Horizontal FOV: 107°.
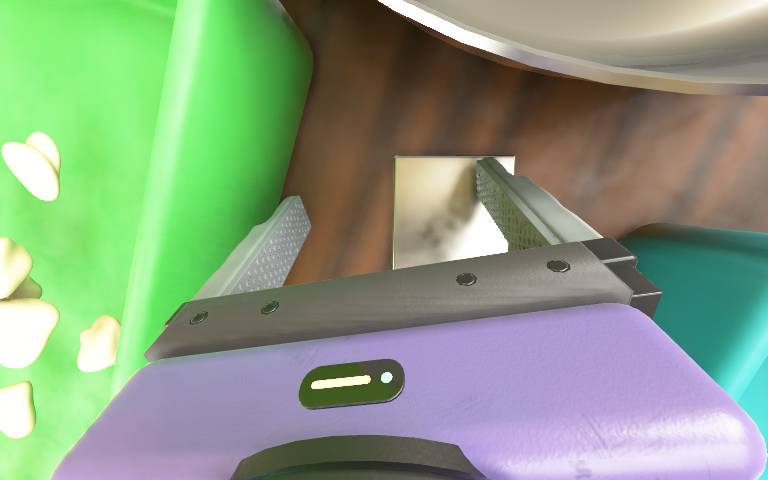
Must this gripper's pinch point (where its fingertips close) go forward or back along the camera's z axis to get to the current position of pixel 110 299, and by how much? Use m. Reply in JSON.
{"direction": "forward", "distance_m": 0.042}

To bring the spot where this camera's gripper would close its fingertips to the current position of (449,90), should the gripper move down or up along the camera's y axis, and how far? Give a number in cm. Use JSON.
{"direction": "up", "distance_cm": 7.0}

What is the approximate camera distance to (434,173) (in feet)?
0.628

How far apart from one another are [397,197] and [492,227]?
67mm

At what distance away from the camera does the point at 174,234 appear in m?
0.123

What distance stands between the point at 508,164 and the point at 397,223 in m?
0.081

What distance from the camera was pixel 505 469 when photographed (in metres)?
0.038

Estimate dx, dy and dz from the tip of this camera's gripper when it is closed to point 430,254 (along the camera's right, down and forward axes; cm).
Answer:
(3.0, 3.8, 1.6)

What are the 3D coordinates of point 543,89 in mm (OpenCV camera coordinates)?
(101, -95, 181)

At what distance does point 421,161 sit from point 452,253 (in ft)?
0.216

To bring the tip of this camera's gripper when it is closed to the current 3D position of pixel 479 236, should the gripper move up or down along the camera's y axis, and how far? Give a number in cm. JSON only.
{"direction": "down", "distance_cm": 2.6}

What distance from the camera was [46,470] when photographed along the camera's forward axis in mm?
260

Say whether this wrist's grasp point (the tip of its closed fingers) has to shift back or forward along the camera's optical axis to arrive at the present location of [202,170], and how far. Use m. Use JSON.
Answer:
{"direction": "back", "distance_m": 0.057}

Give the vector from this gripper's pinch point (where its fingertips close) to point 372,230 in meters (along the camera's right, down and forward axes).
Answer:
(-0.011, 0.021, 0.024)

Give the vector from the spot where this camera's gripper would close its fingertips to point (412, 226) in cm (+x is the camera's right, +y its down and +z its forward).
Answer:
(1.7, 1.9, 1.5)

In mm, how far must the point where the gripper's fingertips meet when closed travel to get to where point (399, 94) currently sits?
70

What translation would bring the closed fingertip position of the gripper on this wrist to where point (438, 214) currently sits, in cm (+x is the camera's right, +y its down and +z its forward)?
(3.4, 1.1, 1.1)

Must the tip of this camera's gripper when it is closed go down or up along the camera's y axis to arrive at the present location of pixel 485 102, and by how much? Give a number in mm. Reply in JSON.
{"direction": "up", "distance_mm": 61}

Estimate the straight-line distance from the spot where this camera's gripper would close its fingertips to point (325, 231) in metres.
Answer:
0.058

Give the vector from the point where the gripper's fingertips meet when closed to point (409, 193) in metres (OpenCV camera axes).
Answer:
(0.015, -0.003, 0.012)
